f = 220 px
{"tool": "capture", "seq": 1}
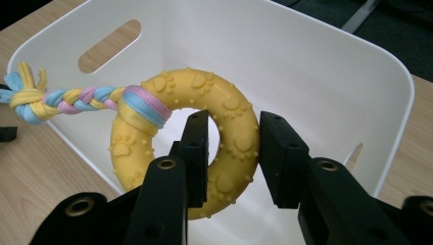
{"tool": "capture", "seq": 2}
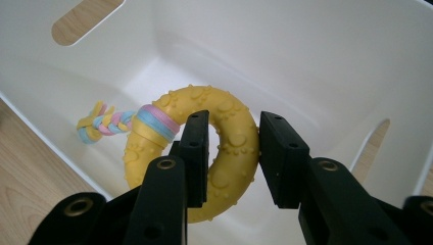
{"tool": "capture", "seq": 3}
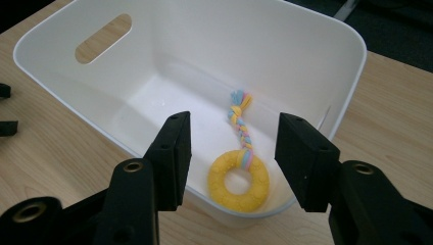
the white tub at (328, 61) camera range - 0.208m.
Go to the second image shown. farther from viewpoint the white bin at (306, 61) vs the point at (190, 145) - The white bin at (306, 61).
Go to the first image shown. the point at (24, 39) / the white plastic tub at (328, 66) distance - 0.500m.
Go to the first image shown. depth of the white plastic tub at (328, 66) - 0.192m.
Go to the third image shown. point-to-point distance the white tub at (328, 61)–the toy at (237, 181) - 0.162m.
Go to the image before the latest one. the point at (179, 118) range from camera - 0.109m.
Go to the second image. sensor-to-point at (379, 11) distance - 0.141m.
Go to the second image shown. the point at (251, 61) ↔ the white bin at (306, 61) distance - 0.068m.
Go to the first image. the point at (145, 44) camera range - 0.271m.
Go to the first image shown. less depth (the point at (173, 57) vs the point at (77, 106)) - The point at (77, 106).
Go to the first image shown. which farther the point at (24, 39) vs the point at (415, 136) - The point at (24, 39).
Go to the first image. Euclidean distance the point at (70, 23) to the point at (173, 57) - 0.138m.
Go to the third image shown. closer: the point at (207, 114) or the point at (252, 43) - The point at (252, 43).
